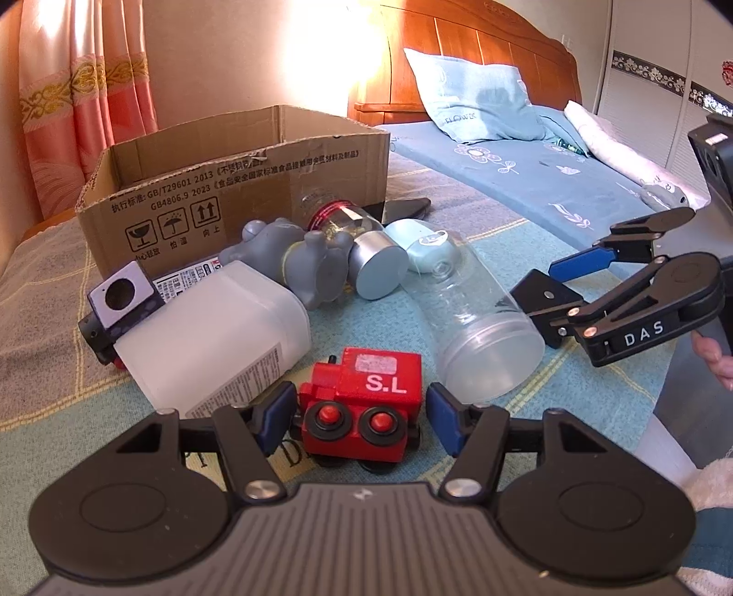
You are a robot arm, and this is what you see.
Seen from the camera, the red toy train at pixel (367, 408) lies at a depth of 12.9cm.
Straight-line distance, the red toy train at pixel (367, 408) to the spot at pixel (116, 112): 74.3cm.
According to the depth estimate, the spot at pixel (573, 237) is 57.7cm from the camera.
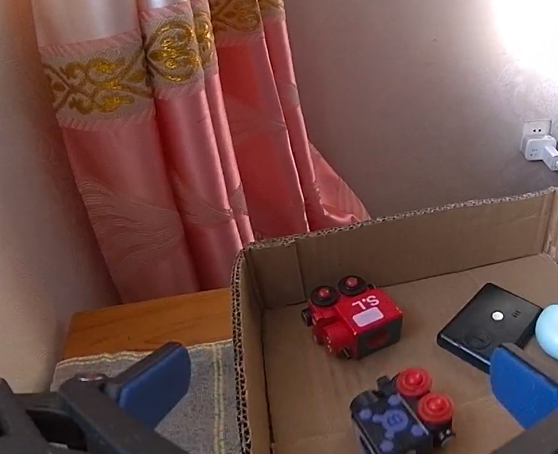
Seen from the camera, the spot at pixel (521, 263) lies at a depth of 33.9cm.
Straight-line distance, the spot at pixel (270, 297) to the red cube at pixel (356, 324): 7.6cm.
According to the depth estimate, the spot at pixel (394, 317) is 28.1cm from the camera.
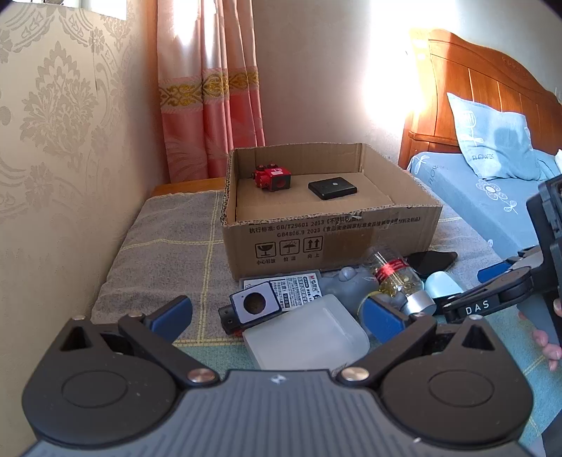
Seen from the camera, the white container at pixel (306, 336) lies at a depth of 18.6cm.
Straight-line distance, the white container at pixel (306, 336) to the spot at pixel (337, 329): 2.4cm.
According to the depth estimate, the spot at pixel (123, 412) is 4.1cm from the camera.
